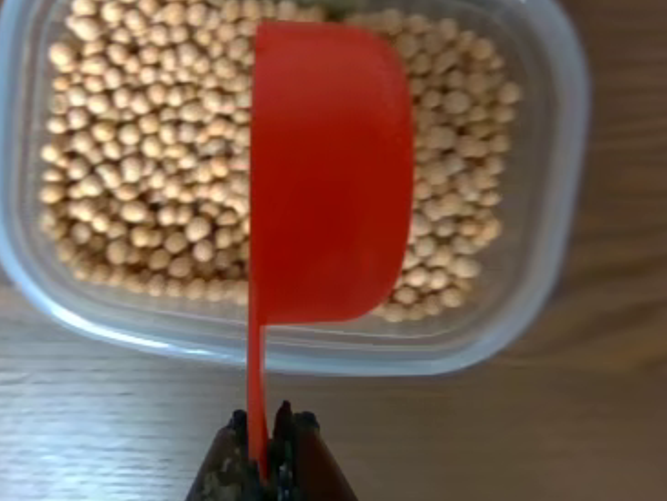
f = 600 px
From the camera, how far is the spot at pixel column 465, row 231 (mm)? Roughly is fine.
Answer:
192 mm.
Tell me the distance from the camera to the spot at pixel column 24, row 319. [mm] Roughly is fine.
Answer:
216 mm.
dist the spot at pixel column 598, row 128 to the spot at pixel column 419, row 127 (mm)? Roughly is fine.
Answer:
108 mm.
